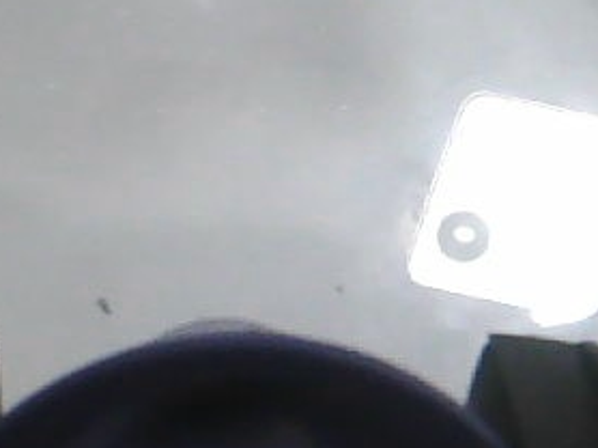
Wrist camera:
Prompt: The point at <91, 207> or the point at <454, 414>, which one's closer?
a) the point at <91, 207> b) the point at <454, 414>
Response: b

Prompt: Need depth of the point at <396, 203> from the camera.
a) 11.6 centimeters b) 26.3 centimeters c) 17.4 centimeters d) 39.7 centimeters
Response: c

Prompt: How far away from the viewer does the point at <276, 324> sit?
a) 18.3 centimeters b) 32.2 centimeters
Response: a

